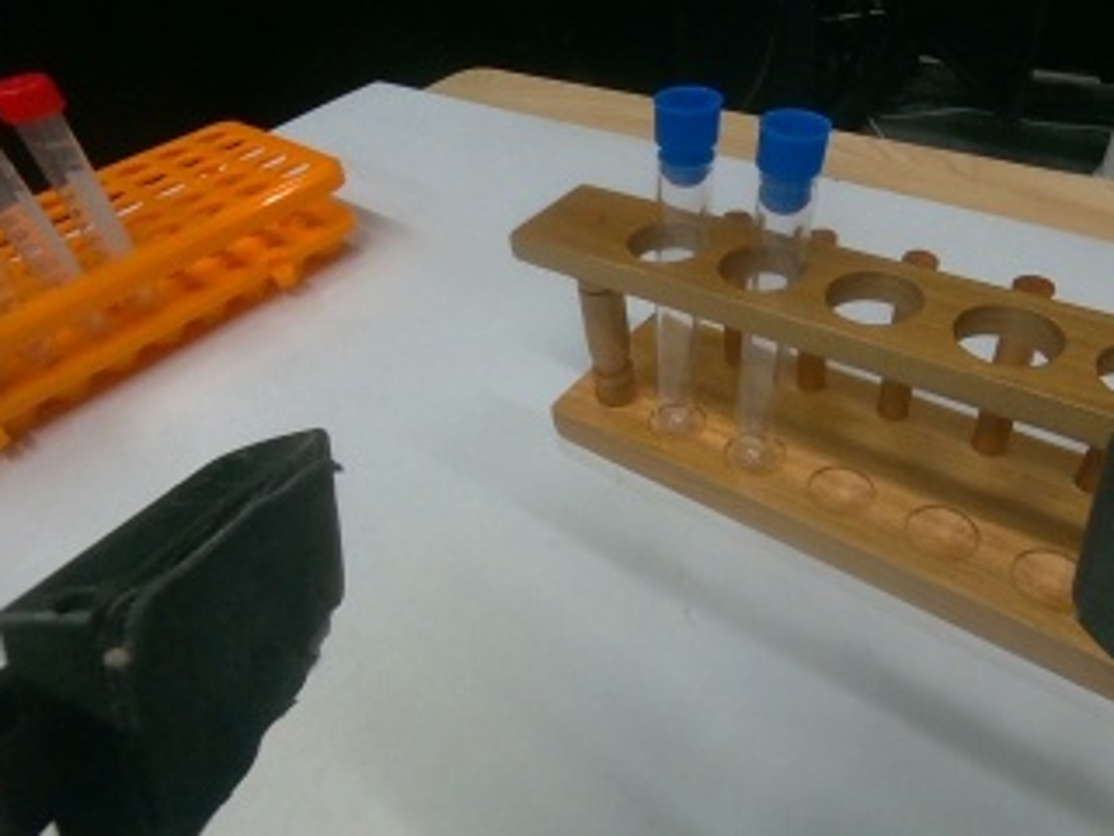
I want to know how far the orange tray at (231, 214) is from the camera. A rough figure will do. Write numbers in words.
fourteen inches
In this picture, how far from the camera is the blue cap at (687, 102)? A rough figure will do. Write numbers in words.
seven inches
